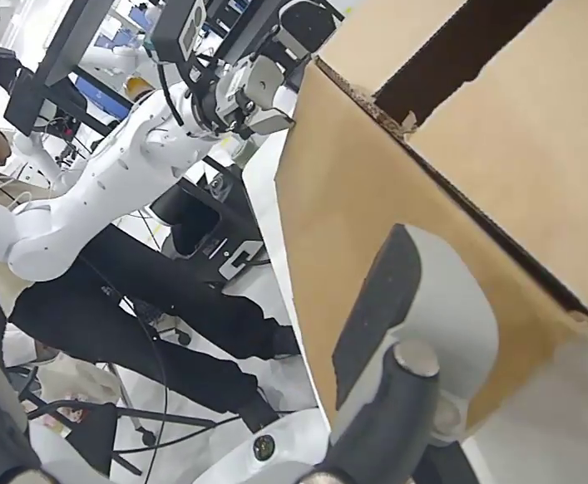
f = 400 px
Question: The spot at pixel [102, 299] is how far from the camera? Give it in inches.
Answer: around 34.3 inches

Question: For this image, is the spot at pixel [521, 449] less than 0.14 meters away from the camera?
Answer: no

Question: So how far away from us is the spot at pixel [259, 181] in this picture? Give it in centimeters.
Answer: around 67.0 centimeters

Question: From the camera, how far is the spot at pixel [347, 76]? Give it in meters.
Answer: around 0.282 meters

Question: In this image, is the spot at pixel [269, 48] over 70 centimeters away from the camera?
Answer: no

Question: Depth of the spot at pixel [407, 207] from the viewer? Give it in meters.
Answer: around 0.180 meters

